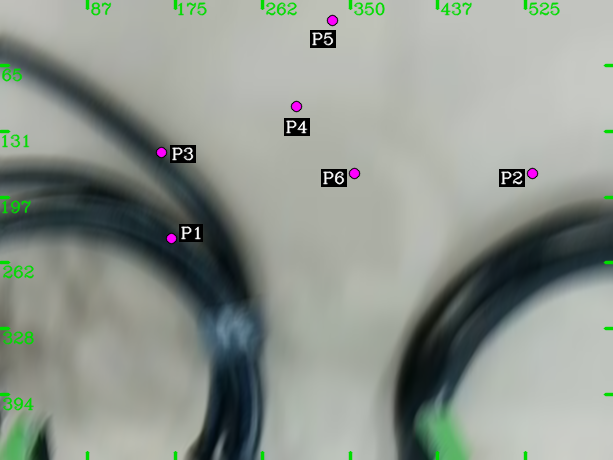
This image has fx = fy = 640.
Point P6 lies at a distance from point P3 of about six centimetres.
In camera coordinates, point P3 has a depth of eighteen centimetres.
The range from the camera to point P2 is eighteen centimetres.
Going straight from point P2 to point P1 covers eleven centimetres.
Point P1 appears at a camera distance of eighteen centimetres.
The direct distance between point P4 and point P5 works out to three centimetres.
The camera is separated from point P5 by seventeen centimetres.
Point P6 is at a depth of nineteen centimetres.
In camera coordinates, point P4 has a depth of eighteen centimetres.
